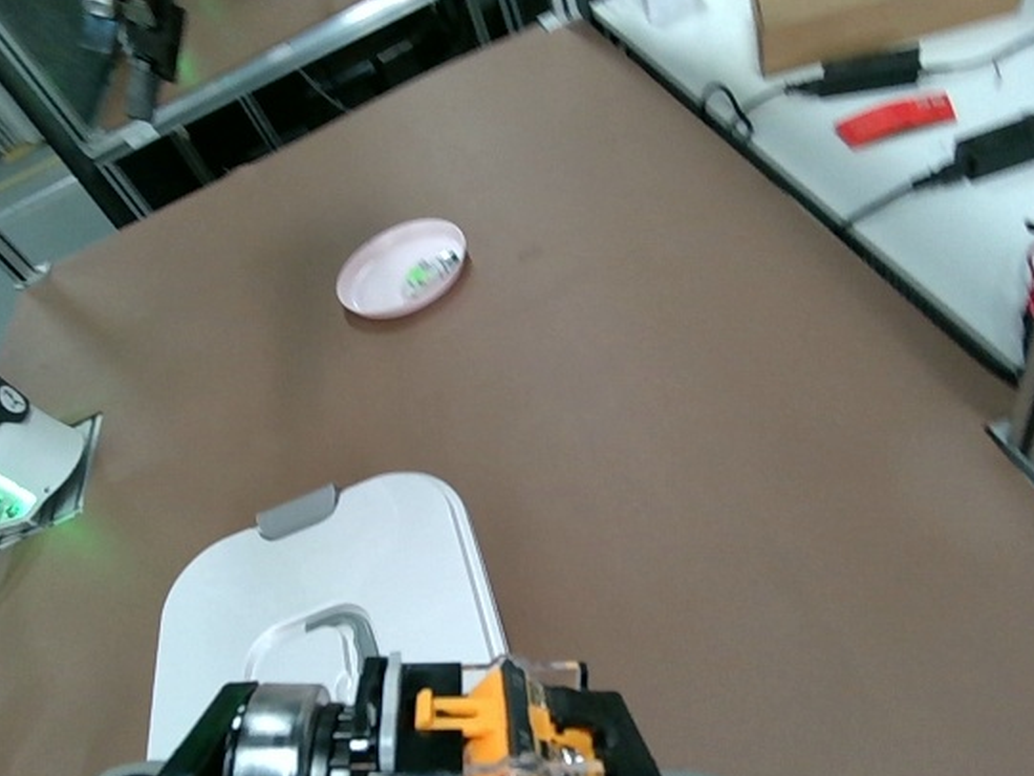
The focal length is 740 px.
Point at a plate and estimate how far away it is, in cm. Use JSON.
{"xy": [408, 266], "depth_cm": 98.2}
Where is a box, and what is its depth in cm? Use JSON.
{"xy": [803, 27], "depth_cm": 94.3}
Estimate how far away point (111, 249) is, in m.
1.398
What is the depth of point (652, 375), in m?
0.725
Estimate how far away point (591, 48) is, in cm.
123.3
